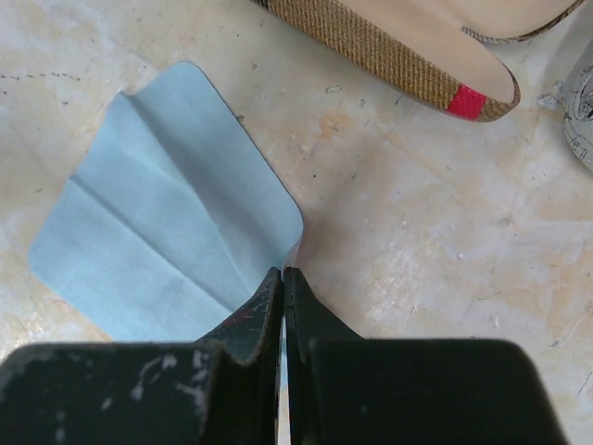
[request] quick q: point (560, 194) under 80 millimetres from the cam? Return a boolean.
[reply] false
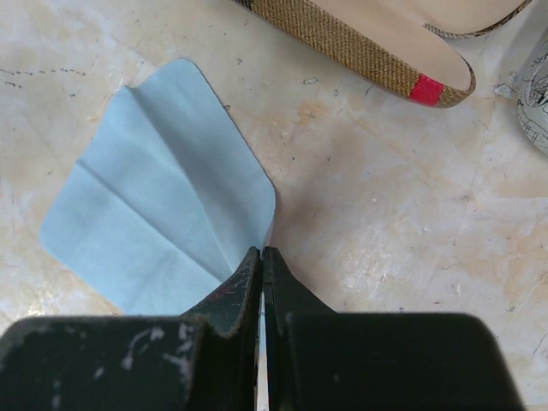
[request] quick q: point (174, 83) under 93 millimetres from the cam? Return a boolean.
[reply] false
